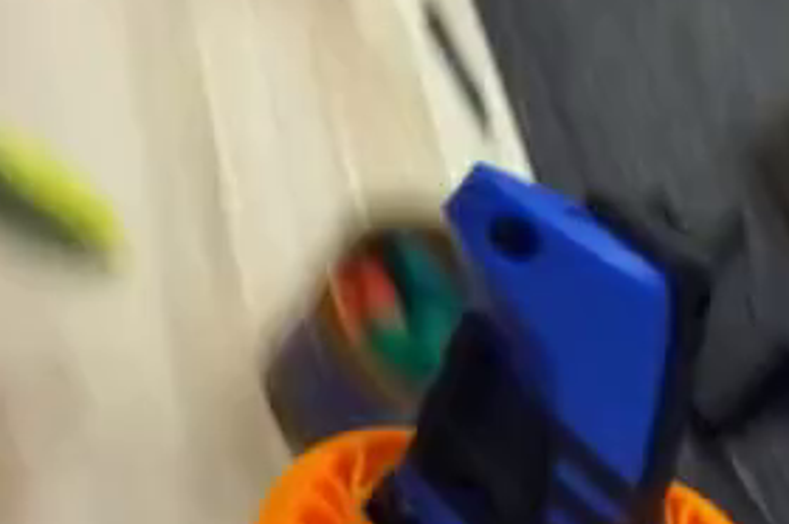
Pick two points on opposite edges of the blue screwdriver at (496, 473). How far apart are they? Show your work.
Real size ≈ 4.4 cm
Edges: (406, 450), (657, 516)
Apparent size = √((657 − 406)² + (516 − 450)²) = 260 px
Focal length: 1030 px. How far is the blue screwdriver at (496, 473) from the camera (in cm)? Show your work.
Distance from the camera = focal length × real size / apparent size = 1030 × 4.4 / 260 = 17.4 cm
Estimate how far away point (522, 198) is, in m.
0.166
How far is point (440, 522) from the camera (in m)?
0.175
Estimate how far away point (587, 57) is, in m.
3.150
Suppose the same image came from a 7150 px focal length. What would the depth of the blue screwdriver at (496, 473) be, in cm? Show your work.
Distance from the camera = focal length × real size / apparent size = 7150 × 4.4 / 260 = 121.0 cm
